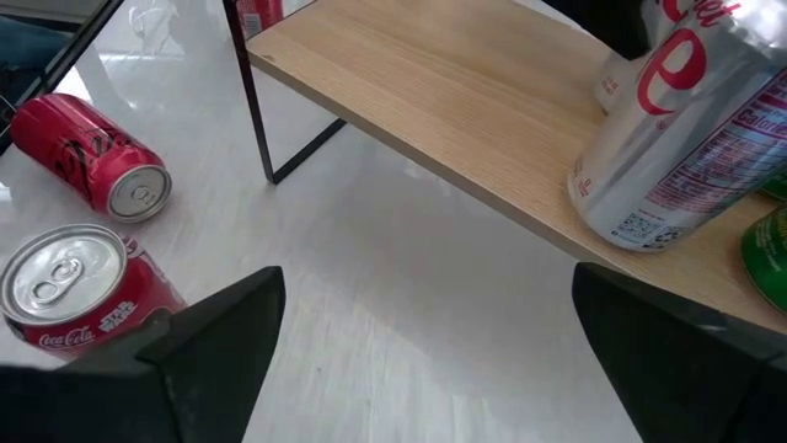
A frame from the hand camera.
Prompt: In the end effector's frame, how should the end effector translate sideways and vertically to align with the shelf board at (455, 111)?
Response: It's 2.8 centimetres to the right and 3.3 centimetres up.

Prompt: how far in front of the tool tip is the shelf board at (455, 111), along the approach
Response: Around 16.4 centimetres forward.

